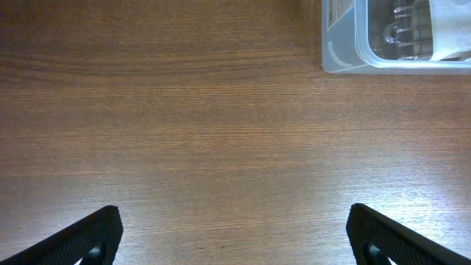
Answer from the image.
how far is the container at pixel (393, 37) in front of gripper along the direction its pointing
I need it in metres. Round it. 0.22 metres.
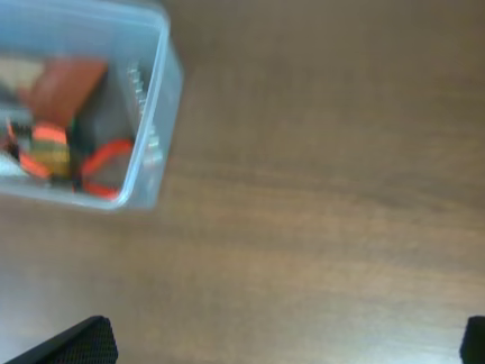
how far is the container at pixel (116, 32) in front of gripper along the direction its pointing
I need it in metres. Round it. 0.33 metres.
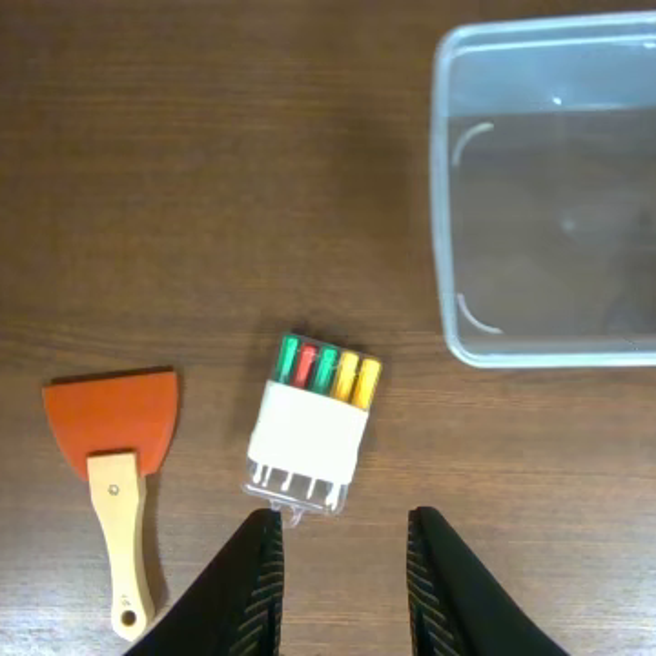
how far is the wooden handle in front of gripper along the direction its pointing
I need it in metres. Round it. 0.25 metres.
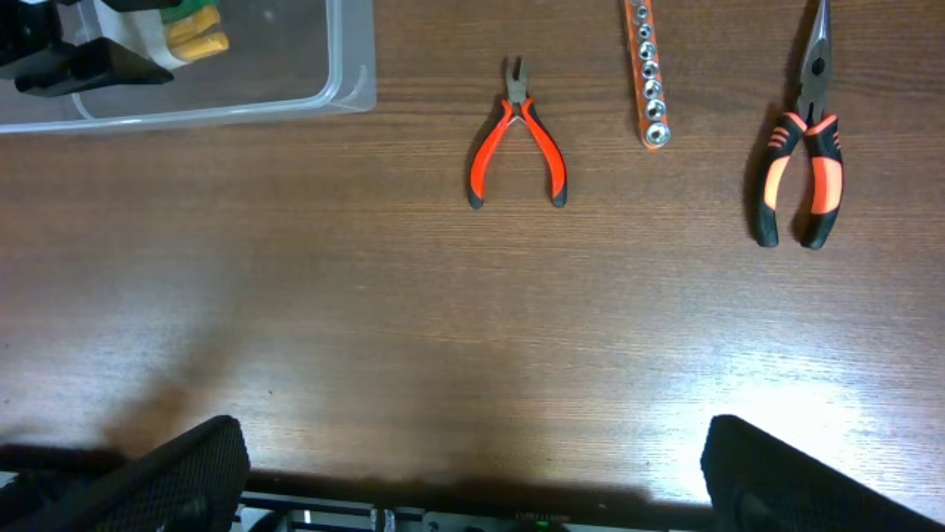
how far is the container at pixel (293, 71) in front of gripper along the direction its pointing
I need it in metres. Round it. 0.34 metres.
